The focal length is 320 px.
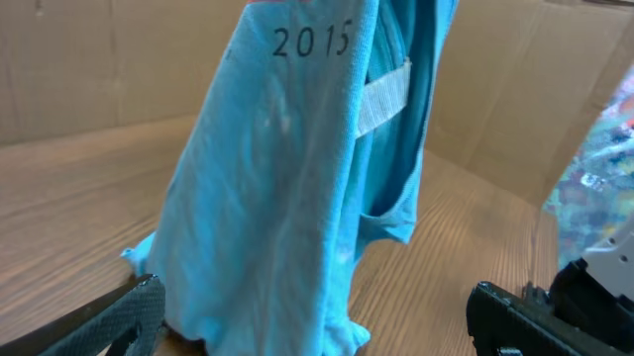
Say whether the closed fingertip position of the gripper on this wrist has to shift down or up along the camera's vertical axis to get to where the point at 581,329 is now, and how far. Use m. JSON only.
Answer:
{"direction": "down", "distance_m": 0.109}

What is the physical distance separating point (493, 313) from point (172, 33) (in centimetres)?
70.0

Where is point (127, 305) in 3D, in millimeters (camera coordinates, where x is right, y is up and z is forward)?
(-46, -31, 78)

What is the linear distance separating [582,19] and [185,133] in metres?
0.885

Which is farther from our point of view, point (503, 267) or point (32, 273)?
point (503, 267)

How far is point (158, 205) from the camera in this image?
1.546ft

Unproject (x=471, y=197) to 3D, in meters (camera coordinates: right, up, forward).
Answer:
(0.375, -0.045, 0.788)

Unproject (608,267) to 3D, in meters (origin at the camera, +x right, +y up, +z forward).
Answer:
(0.263, -0.080, 0.288)

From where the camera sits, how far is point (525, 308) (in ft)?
0.242

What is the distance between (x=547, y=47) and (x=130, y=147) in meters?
0.915

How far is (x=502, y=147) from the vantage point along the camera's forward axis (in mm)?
850

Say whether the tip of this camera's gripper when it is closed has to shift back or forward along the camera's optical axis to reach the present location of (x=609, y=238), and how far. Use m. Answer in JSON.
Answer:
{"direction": "forward", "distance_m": 0.200}

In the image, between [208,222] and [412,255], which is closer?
[208,222]

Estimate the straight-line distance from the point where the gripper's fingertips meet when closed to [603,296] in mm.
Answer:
337

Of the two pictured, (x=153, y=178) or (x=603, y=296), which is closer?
(x=603, y=296)

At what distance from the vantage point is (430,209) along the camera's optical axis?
68.1 cm

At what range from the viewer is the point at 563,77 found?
0.738m

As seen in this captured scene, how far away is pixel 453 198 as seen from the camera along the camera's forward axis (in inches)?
29.73

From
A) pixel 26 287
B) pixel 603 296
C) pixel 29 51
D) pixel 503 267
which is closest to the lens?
pixel 603 296

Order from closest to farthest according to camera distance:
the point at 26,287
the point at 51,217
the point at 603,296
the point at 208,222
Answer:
the point at 208,222 < the point at 603,296 < the point at 26,287 < the point at 51,217

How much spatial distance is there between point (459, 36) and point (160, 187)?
786 mm

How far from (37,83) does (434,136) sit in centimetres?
89.0

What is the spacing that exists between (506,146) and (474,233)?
32.9cm

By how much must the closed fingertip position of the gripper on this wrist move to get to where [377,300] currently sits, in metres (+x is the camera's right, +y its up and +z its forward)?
(0.082, -0.131, 0.342)

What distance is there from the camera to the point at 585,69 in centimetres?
71.3

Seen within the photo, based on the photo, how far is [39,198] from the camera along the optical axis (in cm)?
42.1

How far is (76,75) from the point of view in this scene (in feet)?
1.701
